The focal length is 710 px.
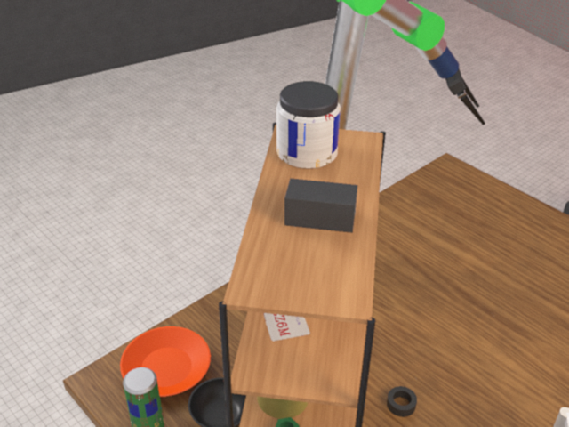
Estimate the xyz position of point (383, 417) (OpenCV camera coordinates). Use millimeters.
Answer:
(172, 353, 1224)

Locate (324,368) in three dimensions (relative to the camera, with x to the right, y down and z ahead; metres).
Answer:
(0.051, 0.201, 0.916)

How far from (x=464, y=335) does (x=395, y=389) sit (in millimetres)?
212

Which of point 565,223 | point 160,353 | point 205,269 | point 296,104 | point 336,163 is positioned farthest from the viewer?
point 205,269

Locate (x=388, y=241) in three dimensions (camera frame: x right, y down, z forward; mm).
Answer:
(236, 63, 1594)

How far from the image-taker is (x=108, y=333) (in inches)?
100.19

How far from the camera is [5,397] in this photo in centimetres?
232.1

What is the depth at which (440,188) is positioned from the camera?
1757 mm

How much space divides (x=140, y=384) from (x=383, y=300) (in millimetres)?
555

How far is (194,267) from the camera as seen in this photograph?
9.262 feet

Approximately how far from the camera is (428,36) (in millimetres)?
1357

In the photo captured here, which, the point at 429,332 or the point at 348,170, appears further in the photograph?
the point at 429,332

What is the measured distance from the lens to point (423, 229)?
1.628 m

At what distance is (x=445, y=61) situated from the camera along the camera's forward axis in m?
1.420

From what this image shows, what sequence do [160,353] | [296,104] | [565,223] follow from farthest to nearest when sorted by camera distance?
[565,223], [160,353], [296,104]

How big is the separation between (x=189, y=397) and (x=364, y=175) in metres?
0.511

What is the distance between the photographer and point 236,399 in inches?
48.82

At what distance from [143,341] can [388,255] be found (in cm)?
56.1

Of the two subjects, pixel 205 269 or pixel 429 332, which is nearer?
pixel 429 332

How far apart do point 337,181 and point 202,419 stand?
50.4cm

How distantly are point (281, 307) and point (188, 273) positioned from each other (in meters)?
2.042

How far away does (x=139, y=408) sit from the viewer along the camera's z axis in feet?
3.683

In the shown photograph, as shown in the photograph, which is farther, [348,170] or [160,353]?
[160,353]
